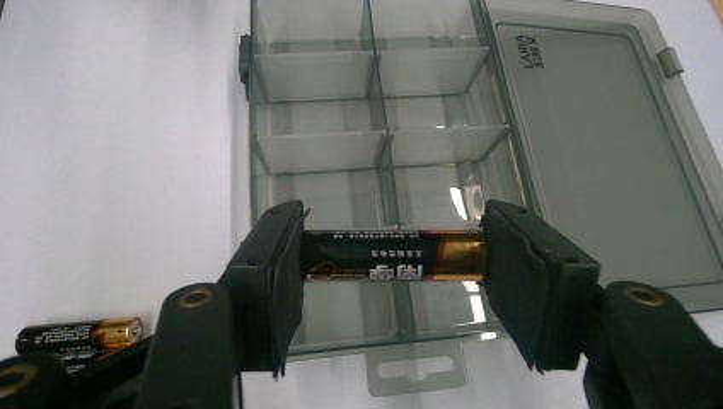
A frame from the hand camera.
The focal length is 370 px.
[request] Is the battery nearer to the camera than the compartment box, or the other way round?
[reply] battery
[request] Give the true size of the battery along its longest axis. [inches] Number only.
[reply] 1.6
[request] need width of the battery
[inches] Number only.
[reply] 0.4
